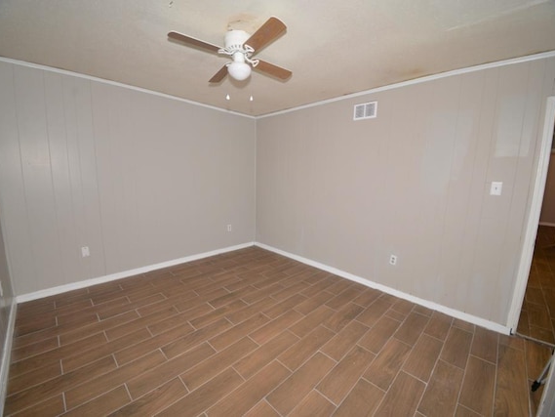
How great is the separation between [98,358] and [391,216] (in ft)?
10.3

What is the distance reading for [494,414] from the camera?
1.41 meters

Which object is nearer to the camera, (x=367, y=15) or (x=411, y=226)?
(x=367, y=15)

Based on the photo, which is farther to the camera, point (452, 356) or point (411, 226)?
point (411, 226)

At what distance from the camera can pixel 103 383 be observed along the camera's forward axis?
61.3 inches

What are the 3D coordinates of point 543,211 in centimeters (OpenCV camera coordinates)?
(830, 9, 705)

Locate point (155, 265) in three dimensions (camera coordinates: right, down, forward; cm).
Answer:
(-181, 84, 338)

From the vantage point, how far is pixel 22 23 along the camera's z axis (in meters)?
1.68

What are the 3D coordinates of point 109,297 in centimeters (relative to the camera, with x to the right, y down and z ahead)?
(-192, 102, 261)

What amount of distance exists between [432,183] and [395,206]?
1.49 ft

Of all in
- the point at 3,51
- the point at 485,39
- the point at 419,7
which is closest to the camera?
the point at 419,7

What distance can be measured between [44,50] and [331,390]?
3.67m

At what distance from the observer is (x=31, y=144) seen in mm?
2383

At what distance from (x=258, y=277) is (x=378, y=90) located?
2875 millimetres

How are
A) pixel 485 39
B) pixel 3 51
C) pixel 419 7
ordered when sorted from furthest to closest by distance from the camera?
pixel 3 51 → pixel 485 39 → pixel 419 7

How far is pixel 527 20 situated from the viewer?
151cm

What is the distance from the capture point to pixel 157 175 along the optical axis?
3.27 metres

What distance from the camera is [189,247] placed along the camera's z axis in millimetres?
3741

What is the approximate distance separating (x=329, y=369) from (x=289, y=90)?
2.99m

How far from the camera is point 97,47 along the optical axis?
1992 mm

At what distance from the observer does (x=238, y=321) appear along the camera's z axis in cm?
224

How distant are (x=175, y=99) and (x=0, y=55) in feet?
5.31
